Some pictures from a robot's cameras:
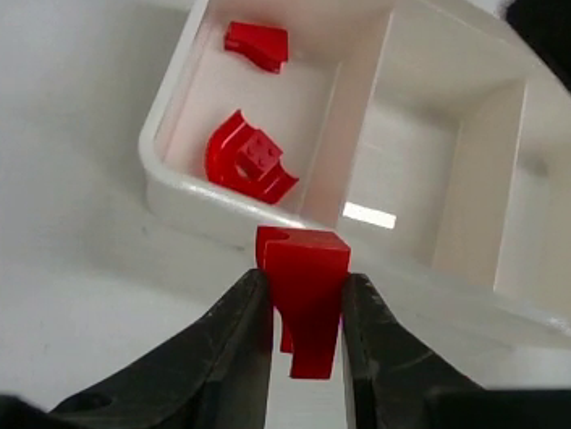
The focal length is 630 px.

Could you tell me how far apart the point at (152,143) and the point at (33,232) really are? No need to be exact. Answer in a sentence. The estimated distance from the point at (33,232) to the point at (152,143) is 10 centimetres.
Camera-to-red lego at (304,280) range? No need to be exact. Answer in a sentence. The range from the camera to the red lego at (304,280) is 14 centimetres.
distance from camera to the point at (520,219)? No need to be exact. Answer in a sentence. The range from the camera to the point at (520,219) is 39 centimetres.
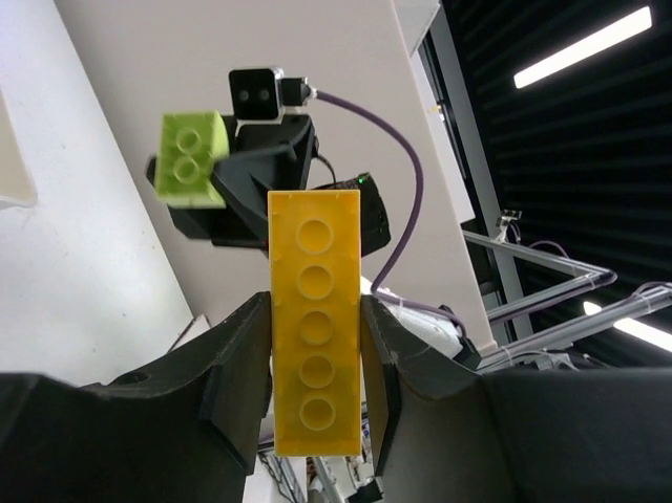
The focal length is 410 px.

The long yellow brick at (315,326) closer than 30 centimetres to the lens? yes
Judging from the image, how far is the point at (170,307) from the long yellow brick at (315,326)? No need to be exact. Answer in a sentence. distance from the point at (170,307) to the long yellow brick at (315,326) is roughly 59 centimetres
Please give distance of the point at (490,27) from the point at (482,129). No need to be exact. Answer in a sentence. The distance separating the point at (490,27) and the point at (482,129) is roughly 73 centimetres.
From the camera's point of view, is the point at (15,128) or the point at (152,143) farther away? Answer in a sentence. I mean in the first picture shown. Of the pair the point at (152,143) and the point at (15,128), the one farther out is the point at (15,128).
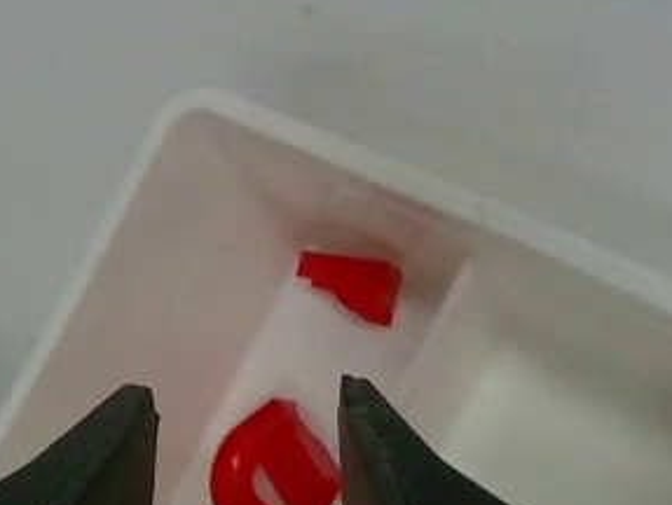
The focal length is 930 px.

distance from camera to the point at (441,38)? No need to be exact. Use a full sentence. The camera's distance to the point at (441,38) comes out to 33 centimetres.
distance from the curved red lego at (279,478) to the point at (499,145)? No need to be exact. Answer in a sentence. From the curved red lego at (279,478) to the point at (499,145) it is 13 centimetres.
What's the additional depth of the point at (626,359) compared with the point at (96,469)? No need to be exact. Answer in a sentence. Measured from the camera, the point at (626,359) sits behind the point at (96,469) by 16 centimetres.
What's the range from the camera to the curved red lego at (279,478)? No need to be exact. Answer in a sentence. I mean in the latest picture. The curved red lego at (279,478) sits 29 centimetres from the camera.
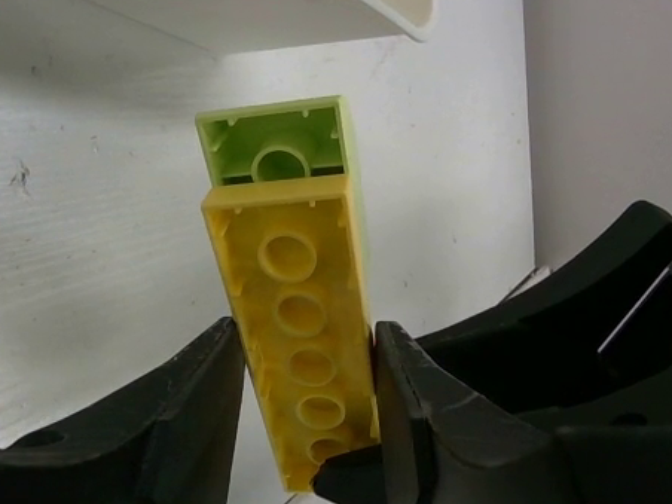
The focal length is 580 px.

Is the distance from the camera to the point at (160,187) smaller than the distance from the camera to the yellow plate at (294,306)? no
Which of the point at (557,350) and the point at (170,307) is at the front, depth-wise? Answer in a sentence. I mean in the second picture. In the depth comparison of the point at (557,350) and the point at (170,307), the closer one is the point at (170,307).
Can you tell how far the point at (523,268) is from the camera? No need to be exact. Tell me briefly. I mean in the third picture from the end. The point at (523,268) sits 337 centimetres from the camera.
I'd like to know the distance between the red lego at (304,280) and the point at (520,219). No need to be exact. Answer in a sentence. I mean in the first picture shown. The vector from the red lego at (304,280) to the point at (520,219) has a length of 29 centimetres.
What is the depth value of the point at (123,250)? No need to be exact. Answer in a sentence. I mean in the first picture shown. The picture puts the point at (123,250) at a depth of 31 centimetres.
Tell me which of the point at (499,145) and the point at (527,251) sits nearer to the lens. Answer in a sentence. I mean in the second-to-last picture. Between the point at (527,251) and the point at (499,145), the nearer to the camera turns out to be the point at (527,251).
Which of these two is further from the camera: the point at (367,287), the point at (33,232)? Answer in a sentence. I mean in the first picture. Given the point at (367,287) and the point at (33,232), the farther one from the lens is the point at (33,232).
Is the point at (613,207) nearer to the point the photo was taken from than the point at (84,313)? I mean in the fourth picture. no
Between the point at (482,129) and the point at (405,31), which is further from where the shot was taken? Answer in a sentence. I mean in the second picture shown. Between the point at (405,31) and the point at (482,129), the greater distance from the camera belongs to the point at (482,129).
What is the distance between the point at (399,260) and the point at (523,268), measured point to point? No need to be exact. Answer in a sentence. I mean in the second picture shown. The point at (399,260) and the point at (523,268) are 293 centimetres apart.
